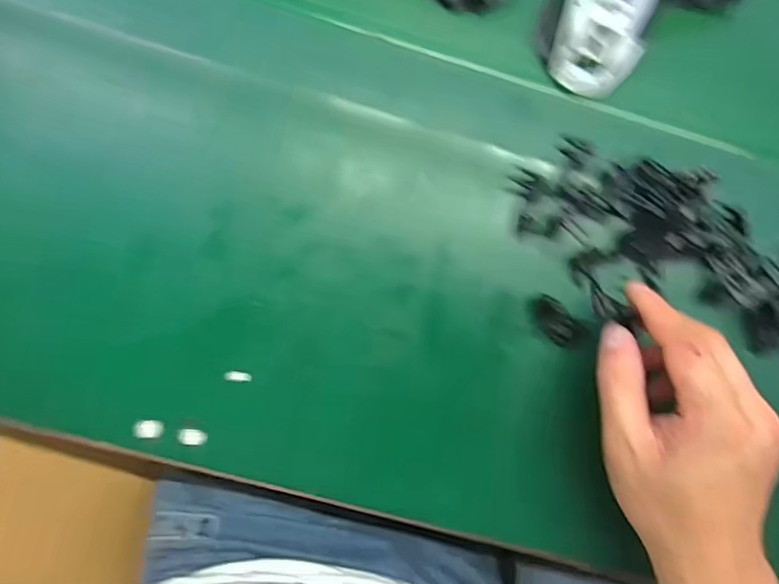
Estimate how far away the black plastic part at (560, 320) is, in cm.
34.3
